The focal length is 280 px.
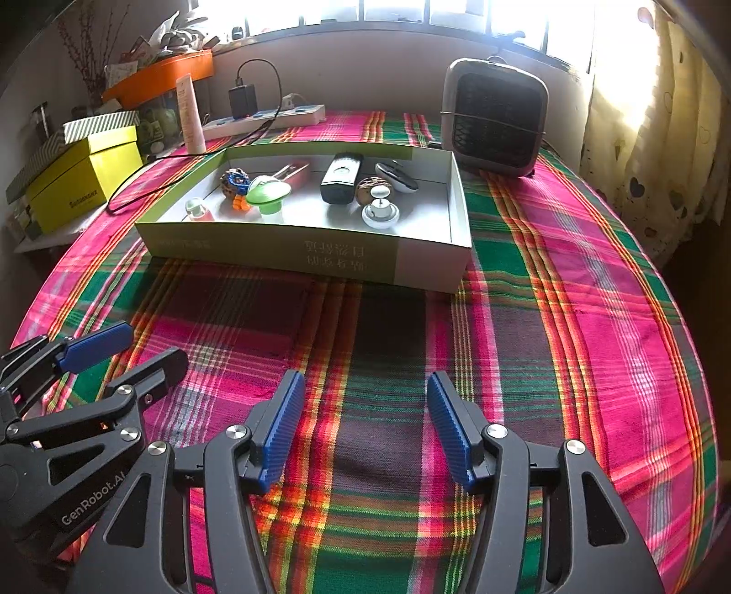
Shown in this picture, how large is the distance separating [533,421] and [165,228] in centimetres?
25.3

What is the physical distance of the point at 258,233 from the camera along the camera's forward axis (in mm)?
150

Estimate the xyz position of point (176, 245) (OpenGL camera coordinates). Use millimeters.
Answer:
(-137, 45, -170)

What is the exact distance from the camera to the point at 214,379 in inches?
5.00

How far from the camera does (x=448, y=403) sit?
0.291 ft

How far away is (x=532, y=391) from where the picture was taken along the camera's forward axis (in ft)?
0.395

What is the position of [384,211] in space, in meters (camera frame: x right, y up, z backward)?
(0.015, 0.065, -0.184)

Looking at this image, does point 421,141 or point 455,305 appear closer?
point 455,305

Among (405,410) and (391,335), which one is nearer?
(405,410)

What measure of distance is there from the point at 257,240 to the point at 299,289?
39mm

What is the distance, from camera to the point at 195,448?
66mm

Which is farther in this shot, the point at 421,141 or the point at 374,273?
the point at 421,141

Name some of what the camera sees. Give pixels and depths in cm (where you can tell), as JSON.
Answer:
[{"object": "yellow box", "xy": [82, 183]}, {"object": "white tube", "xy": [191, 114], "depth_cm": 29.9}, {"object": "grey fan heater", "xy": [496, 117], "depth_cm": 22.2}, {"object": "black charger", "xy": [244, 100], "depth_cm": 38.2}, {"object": "shallow green-and-white cardboard box", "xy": [430, 265], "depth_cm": 14.6}]

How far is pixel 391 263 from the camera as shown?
0.150 meters

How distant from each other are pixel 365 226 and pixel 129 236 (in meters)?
0.253

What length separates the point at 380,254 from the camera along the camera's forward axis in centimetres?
14.7

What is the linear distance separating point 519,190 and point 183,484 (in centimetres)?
34.6

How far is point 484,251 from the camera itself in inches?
7.31
